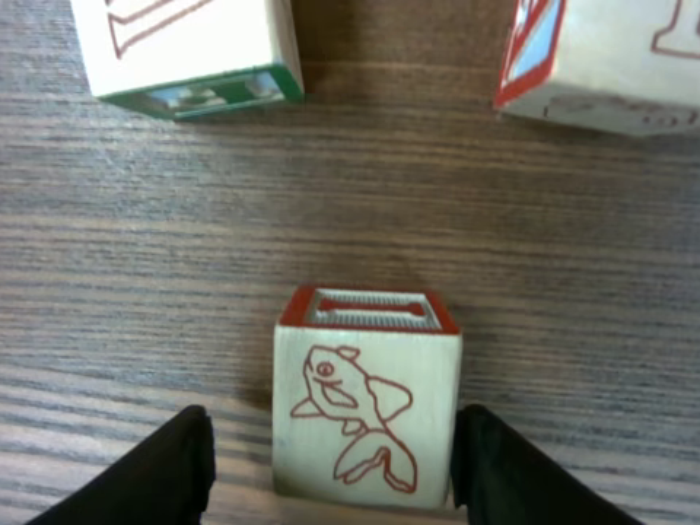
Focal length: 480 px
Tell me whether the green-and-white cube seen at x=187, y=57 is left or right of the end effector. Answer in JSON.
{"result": "left"}

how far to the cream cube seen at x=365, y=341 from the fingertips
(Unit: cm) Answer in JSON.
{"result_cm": 2.7}

